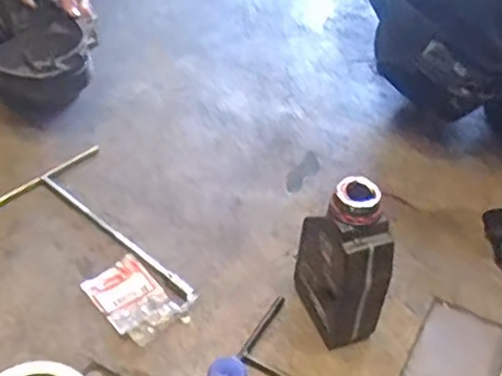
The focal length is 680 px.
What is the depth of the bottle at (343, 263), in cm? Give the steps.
Opposite edges: (359, 176), (329, 349)
Real size ≈ 21.6 cm
Size in the image = √((359 - 329)² + (349 - 176)²) = 176 px
Distance = focal length · real size / size in the image = 680 · 21.6 / 176 = 83.5 cm
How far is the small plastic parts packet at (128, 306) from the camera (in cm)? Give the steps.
Opposite edges: (126, 254), (185, 322)
Real size ≈ 11.9 cm
Size in the image = √((185 - 126)² + (322 - 254)²) = 90 px
Distance = focal length · real size / size in the image = 680 · 11.9 / 90 = 89.9 cm
